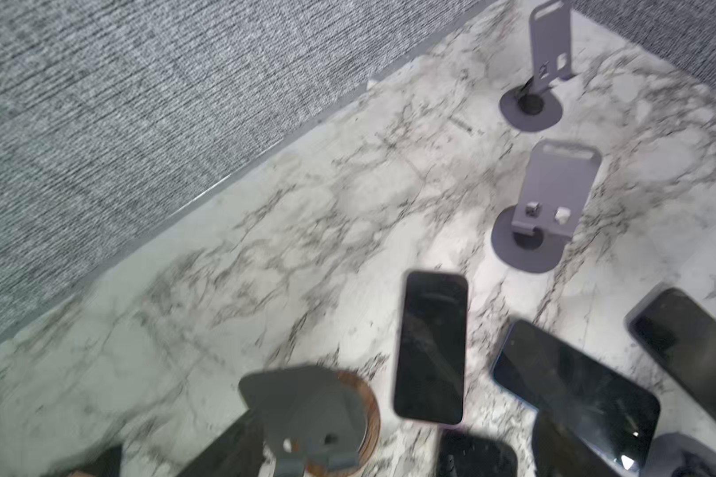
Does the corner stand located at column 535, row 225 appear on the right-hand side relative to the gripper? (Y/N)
Y.
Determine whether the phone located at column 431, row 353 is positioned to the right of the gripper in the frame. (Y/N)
Y.
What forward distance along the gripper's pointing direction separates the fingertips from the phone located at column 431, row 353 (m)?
Approx. 0.170 meters.
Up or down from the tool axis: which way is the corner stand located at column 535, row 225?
Down.
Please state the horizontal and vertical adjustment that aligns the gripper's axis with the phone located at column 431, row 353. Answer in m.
Right: 0.041 meters and down: 0.139 meters.
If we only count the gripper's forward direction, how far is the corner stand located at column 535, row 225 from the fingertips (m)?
Approx. 0.213 meters.
